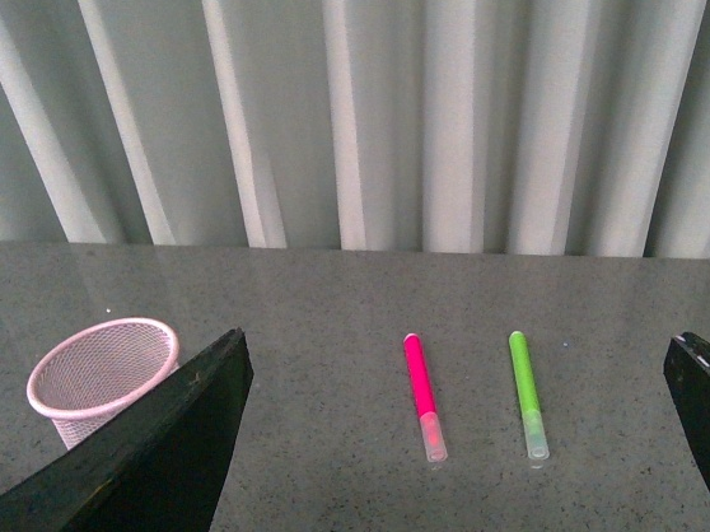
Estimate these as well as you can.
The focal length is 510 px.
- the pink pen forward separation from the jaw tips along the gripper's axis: 22.9cm
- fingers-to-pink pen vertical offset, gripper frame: 26.3cm down
